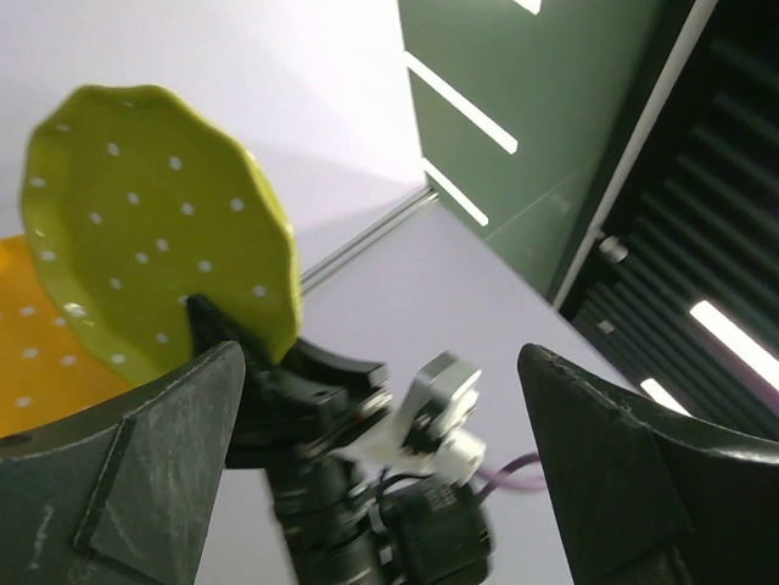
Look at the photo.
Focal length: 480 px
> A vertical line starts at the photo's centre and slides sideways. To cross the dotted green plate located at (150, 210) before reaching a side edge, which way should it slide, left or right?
Left
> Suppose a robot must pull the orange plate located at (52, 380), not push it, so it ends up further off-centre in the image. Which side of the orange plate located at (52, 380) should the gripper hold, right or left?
Left
